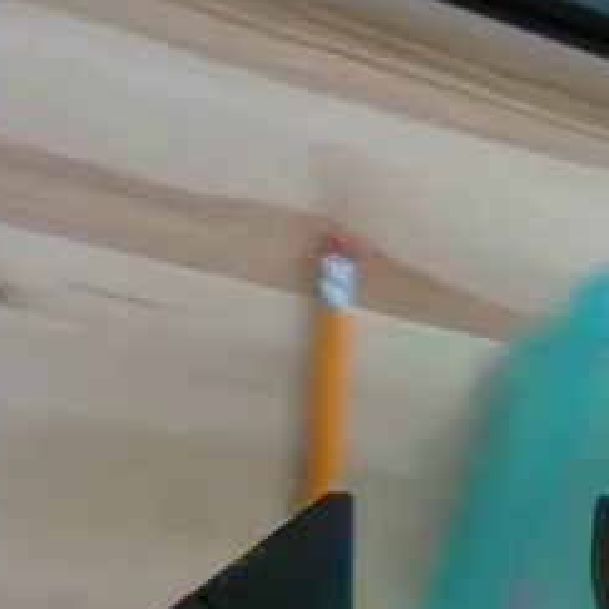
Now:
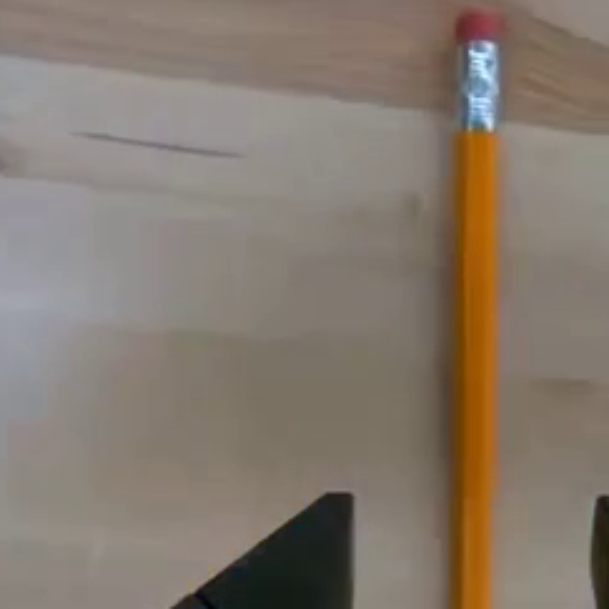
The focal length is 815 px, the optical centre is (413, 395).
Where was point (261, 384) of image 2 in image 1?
[171, 462]
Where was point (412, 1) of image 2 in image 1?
[293, 229]
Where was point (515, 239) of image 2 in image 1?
[349, 377]
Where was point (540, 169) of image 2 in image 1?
[366, 335]
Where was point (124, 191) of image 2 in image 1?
[90, 324]
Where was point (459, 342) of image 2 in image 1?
[310, 440]
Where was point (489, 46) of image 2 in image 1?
[345, 261]
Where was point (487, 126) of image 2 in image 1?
[343, 309]
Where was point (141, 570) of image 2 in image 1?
[61, 599]
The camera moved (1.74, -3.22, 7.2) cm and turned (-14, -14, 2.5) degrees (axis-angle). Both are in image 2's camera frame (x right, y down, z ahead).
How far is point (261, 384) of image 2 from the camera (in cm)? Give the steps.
In image 1: (171, 462)
Lens distortion: small
With the camera's turn undone = (171, 462) rotated by (14, 14, -2.5) degrees = (375, 268)
Disparity in y = 268 - 384 = -116 px
Pixels from centre = 268 - 395 = -127 px
Depth = (focal length * move down - pixels from centre * move ahead) / disparity = (815 * (-3.22) - (-127) * 7.2) / (-116) = (-2624.3 - (-914.4)) / (-116) = -1709.9 / (-116) = 14.7 cm
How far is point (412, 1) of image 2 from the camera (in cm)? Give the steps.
In image 1: (293, 229)
Lens distortion: small
With the camera's turn undone = (293, 229) rotated by (14, 14, -2.5) degrees = (480, 9)
Disparity in x = 480 - 412 = 68 px
Pixels from centre = 480 - 413 = 67 px
Depth = (focal length * move right - pixels from centre * move ahead) / disparity = (815 * 1.74 - 67 * 7.2) / 68 = (1418.1 - 482.4) / 68 = 935.7 / 68 = 13.8 cm
